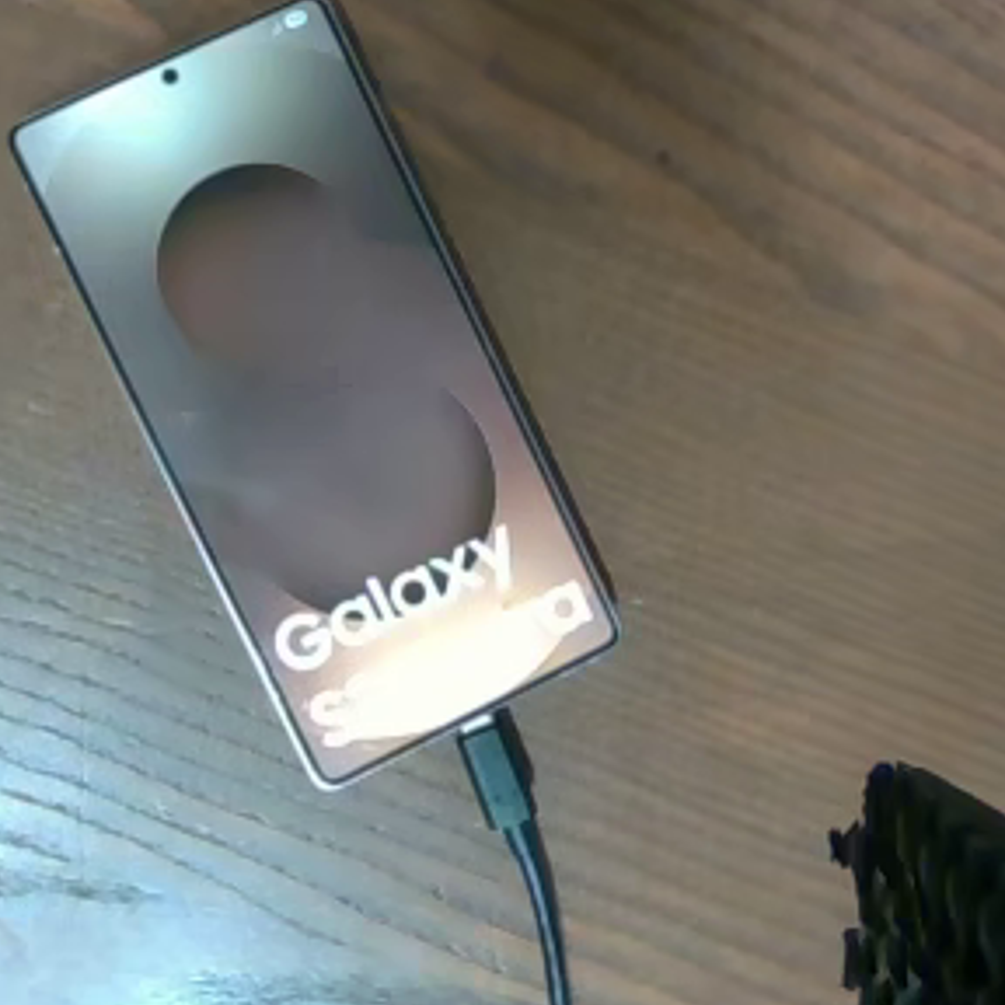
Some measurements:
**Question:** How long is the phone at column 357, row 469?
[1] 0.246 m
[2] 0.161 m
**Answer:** [2]

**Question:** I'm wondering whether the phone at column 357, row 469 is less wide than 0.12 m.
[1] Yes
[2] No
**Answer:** [1]

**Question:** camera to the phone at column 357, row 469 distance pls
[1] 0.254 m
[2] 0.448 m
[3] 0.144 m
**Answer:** [1]

